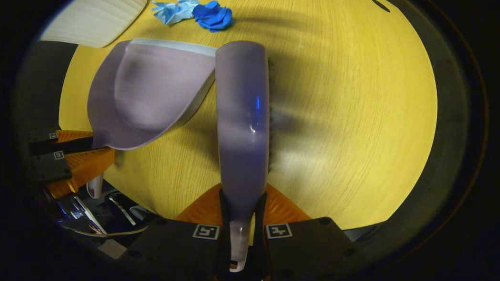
the broom @ x=242, y=116 grasp width: 3.5 centimeters
